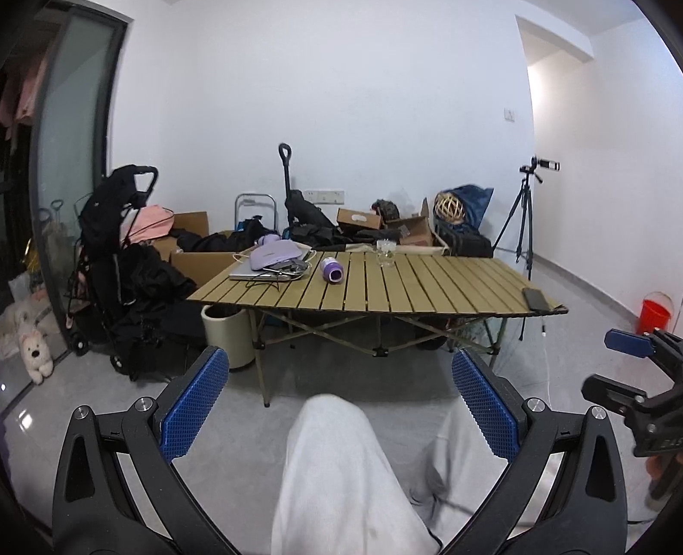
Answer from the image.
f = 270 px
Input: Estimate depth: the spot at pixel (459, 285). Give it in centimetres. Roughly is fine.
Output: That's 78 cm.
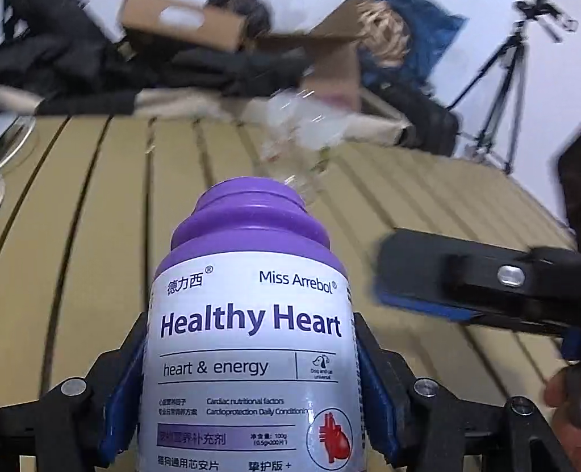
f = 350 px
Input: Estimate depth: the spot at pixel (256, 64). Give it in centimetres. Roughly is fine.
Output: That's 45 cm.
